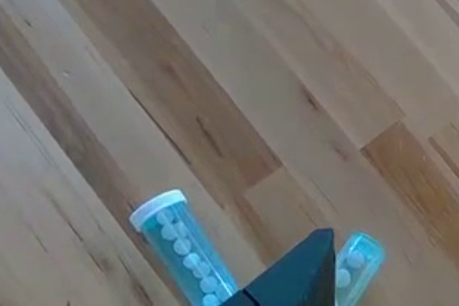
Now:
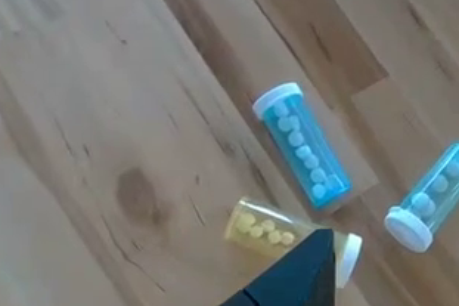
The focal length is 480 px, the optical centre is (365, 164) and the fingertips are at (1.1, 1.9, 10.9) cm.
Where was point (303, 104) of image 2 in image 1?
[188, 210]
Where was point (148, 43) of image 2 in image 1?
[8, 153]
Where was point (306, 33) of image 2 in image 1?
[192, 128]
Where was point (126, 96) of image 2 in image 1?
out of view
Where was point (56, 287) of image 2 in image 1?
out of view
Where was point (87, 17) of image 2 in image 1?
out of view
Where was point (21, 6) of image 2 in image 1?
out of view
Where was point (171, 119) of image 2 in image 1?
[37, 238]
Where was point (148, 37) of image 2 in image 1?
[8, 146]
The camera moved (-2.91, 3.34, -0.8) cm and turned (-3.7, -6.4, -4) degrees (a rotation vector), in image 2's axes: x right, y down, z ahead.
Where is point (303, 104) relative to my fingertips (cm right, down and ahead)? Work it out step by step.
Match in image 1: (188, 210)
Lens distortion: small
Corrected for the turn = (188, 210) rotated by (3.7, 6.4, 4) degrees = (246, 168)
Parallax in y = 168 − 104 = 64 px
Pixels from centre = 168 − 164 = 4 px
Depth = (focal length × move down − pixels from centre × move ahead) / parallax = (480 × 3.34 − 4 × (-0.8)) / 64 = (1603.2 − (-3.2)) / 64 = 1606.4 / 64 = 25.1 cm
Right of the camera = (x − centre x) × depth / focal length = (303 − 365) × 25.1 / 480 = -3.2 cm
Down from the camera = (y − centre y) × depth / focal length = (104 − 164) × 25.1 / 480 = -3.1 cm
From the fingertips = (right, down, depth) − fingertips = (-3.2, -3.1, 25.1) − (1.1, 1.9, 10.9) = (-4.3, -5.0, 14.2) cm
If I closed now, would that point be between the fingertips? no
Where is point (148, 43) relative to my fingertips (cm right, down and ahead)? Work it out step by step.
Match in image 1: (8, 153)
Lens distortion: small
Corrected for the turn = (8, 153) rotated by (3.7, 6.4, 4) degrees = (86, 102)
Parallax in x = 86 − 148 = -62 px
Pixels from centre = 86 − 365 = -279 px
Depth = (focal length × move right − pixels from centre × move ahead) / parallax = (480 × (-2.91) − (-279) × (-0.8)) / (-62) = (-1396.8 − 223.2) / (-62) = -1620 / (-62) = 26.1 cm
Right of the camera = (x − centre x) × depth / focal length = (148 − 365) × 26.1 / 480 = -11.8 cm
Down from the camera = (y − centre y) × depth / focal length = (43 − 164) × 26.1 / 480 = -6.6 cm
From the fingertips = (right, down, depth) − fingertips = (-11.8, -6.6, 26.1) − (1.1, 1.9, 10.9) = (-12.9, -8.5, 15.2) cm
If I closed now, would that point be between the fingertips? no
